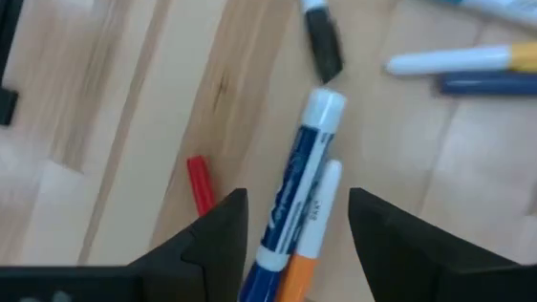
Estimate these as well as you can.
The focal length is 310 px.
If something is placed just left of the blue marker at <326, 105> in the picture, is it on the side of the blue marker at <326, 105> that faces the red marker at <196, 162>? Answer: yes
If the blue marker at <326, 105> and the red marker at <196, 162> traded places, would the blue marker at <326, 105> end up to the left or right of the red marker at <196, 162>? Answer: left
